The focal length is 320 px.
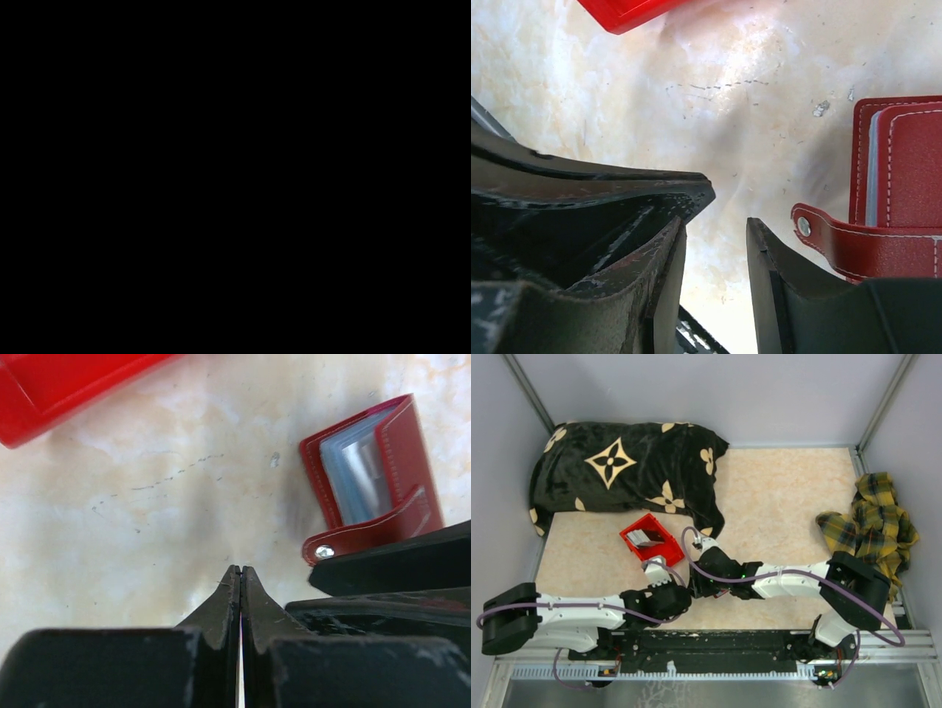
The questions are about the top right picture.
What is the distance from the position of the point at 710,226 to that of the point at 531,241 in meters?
0.107

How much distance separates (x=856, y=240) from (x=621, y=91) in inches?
6.96

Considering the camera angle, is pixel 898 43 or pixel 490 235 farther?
pixel 898 43

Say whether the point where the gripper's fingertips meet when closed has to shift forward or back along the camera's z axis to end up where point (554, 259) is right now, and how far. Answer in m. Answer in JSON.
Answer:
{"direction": "back", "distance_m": 0.020}

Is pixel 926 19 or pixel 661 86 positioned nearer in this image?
pixel 926 19

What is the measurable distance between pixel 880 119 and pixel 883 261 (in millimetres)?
49

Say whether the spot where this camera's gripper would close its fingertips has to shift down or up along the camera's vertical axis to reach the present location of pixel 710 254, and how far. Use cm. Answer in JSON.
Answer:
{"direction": "down", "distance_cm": 2.9}

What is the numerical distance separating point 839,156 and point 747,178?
0.052 m

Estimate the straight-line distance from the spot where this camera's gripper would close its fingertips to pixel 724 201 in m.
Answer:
0.046

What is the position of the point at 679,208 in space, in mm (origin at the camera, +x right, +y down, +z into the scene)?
(-13, 15, 159)

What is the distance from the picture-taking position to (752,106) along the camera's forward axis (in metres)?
0.173

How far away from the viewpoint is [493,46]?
0.297 meters

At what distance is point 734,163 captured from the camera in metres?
0.185

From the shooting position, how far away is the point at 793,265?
0.287ft

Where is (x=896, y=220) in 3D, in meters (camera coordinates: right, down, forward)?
(0.065, 0.015, 0.105)

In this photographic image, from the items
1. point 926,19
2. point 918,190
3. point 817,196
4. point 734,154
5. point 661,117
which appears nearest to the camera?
point 918,190

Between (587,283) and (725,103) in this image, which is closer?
(587,283)

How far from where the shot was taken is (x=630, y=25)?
0.173m

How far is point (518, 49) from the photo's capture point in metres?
0.278

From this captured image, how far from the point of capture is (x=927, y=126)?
9.8cm

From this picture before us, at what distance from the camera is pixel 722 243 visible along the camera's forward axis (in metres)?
0.201

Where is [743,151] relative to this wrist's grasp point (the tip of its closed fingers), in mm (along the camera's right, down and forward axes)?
(16, -36, 32)

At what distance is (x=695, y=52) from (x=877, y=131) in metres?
0.120

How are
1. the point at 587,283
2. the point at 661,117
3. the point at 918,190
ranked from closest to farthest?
the point at 587,283 < the point at 918,190 < the point at 661,117

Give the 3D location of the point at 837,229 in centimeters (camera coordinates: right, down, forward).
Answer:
(4.9, 2.0, 11.6)

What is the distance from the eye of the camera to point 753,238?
0.119 meters

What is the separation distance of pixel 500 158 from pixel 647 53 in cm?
12.1
